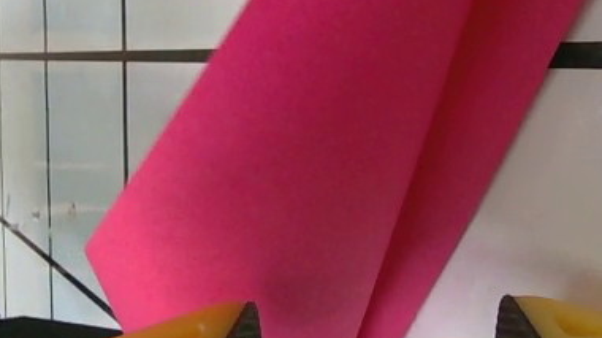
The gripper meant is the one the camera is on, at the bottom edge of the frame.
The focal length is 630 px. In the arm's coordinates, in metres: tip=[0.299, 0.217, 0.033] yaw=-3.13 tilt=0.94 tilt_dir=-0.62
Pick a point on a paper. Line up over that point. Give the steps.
Paper: pixel (354, 115)
Going straight down, the gripper lands at: (480, 301)
Offset right in the image ≈ -0.008 m
Offset up in the image ≈ 0.032 m
Image right, in the arm's axes = (cos(yaw), sin(yaw)) = (cos(-3.13), sin(-3.13)) = (-1.000, -0.012)
Image up, in the arm's axes = (-sin(yaw), cos(yaw)) = (0.012, -1.000)
Move = offset right · image right + offset up · image up = -0.008 · (-1.000, -0.012) + 0.032 · (0.012, -1.000) = (0.008, -0.032) m
Goal = tip + move = (0.299, 0.217) + (0.008, -0.032) = (0.307, 0.185) m
Distance to move = √(0.008² + (-0.032)²) = 0.033 m
Lined up already (within 0.02 m)? 0.033 ≥ 0.02, so no
